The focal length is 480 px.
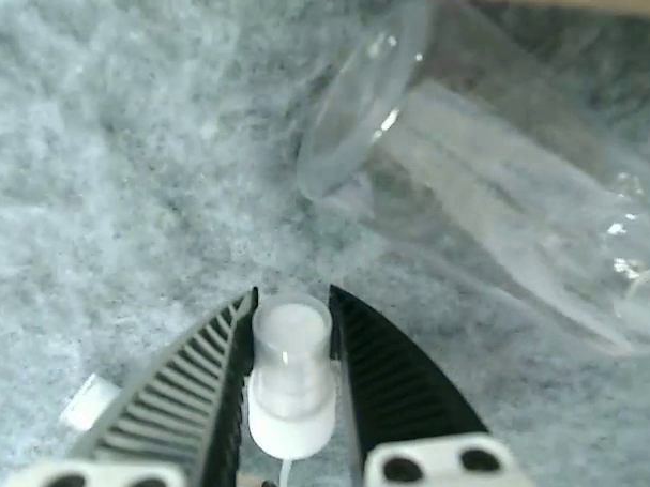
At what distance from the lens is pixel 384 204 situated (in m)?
0.136

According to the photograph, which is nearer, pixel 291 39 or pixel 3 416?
pixel 291 39

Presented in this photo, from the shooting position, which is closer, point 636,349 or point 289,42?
point 289,42

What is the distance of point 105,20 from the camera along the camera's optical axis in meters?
0.116

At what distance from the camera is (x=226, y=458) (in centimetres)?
8.8

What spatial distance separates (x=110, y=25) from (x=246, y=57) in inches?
1.30

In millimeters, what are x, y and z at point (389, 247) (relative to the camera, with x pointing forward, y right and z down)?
(143, 19, 1)

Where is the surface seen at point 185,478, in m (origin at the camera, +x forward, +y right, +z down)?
(0.073, -0.021, 0.036)

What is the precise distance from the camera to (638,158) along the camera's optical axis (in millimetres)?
126

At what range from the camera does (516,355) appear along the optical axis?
162mm

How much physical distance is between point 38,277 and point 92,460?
100 mm

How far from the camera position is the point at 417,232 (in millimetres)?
140

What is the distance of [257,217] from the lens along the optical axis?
0.461 feet

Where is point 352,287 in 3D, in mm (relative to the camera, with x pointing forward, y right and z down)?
(151, 9, 14)

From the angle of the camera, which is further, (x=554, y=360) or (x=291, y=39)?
(x=554, y=360)

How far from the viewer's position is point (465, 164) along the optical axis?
0.422 feet

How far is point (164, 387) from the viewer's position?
0.094m

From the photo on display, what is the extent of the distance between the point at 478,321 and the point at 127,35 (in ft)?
0.421

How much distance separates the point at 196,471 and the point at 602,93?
0.121 m

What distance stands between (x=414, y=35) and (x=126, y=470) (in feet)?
0.346
